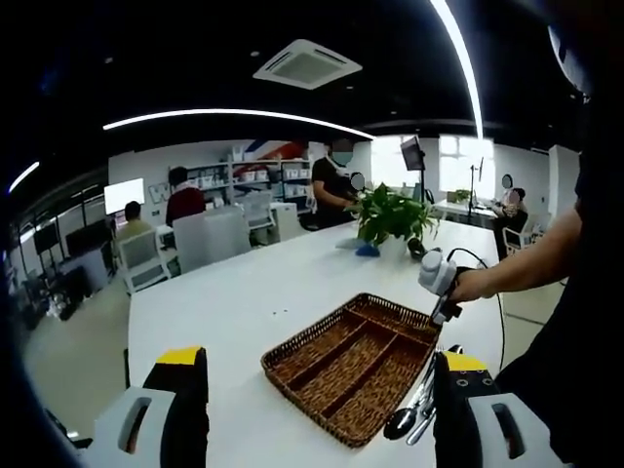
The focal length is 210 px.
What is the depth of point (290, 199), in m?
5.382
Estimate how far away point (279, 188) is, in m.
4.779
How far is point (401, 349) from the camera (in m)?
0.409
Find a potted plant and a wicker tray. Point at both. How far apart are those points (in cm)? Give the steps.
Potted plant: at (393, 219), depth ≈ 78.2 cm
Wicker tray: at (349, 368), depth ≈ 37.6 cm
Gap across the image ≈ 43.2 cm
Depth gap = 78.2 − 37.6 = 40.6 cm
Total distance = √(gap across the image² + depth gap²) = √(43.2² + 40.6²) = 59.3 cm
